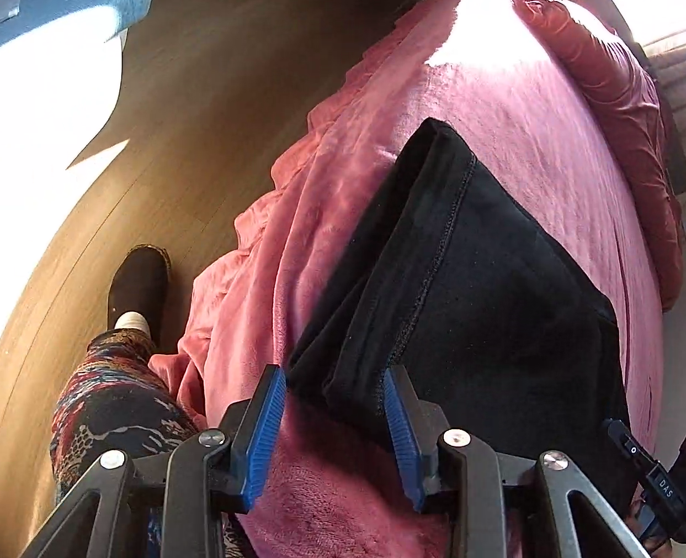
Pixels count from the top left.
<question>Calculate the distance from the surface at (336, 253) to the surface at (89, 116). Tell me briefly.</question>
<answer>Roughly 526 mm.</answer>
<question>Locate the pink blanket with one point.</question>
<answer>(536, 129)</answer>
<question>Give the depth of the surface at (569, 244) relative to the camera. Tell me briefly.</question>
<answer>Approximately 359 mm.</answer>
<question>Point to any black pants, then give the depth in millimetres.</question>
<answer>(480, 283), 212 mm</answer>
